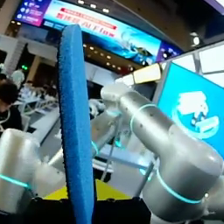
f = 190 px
> Estimate, in the real 3D scene, the distance from the spot at pixel (41,66) to the spot at pixel (138,44). [m]
3.61 m
> What's the z-distance of the spot at pixel (138,44) from the camera, in m?
6.25 m
> Distance from the spot at pixel (1,20) to the spot at pixel (34,73), in m?
2.50 m
> the depth at the spot at pixel (41,66), in m?
6.26 m
> Taking 10 m as the threshold, is the spot at pixel (34,73) beyond it from the camera? Answer yes or no.
No
> dist the spot at pixel (13,62) to the spot at pixel (80,15), in m?
2.99 m
